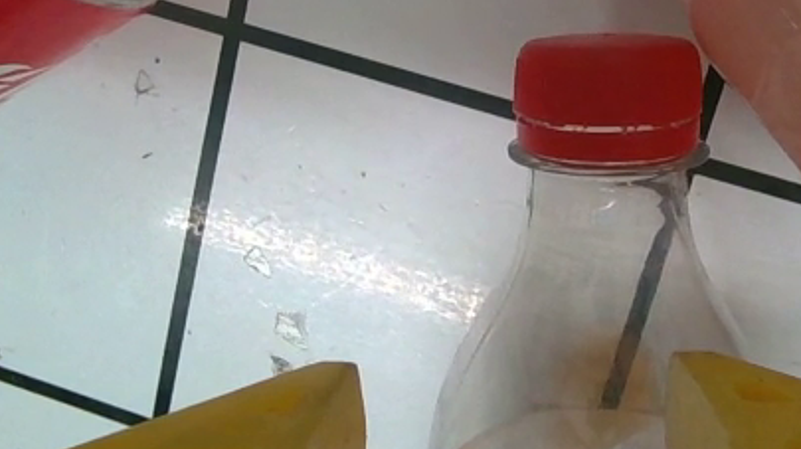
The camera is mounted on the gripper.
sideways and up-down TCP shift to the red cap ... 1 cm to the right / 2 cm up
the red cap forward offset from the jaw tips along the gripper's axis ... 4 cm
